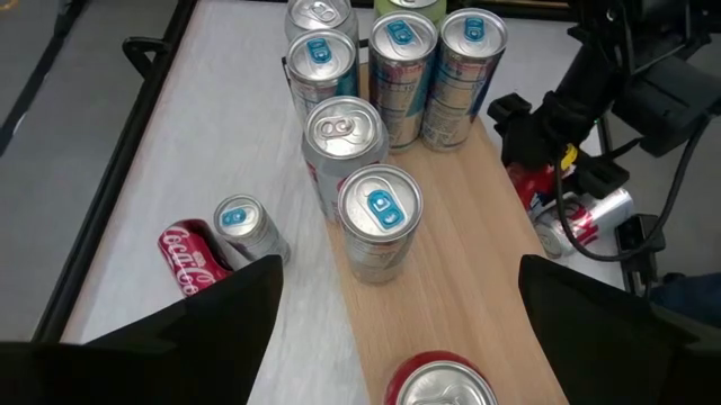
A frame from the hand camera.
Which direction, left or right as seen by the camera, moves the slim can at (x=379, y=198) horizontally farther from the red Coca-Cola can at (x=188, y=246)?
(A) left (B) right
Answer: B
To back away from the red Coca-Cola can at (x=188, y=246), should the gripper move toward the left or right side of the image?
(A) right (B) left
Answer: A
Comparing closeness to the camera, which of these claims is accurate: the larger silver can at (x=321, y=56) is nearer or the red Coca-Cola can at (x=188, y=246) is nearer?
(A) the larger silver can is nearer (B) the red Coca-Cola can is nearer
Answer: A
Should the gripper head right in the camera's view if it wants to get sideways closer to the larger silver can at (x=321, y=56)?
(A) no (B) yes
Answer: A
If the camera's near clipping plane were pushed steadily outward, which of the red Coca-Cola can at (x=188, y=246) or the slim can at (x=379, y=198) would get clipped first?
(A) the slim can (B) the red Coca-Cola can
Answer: A
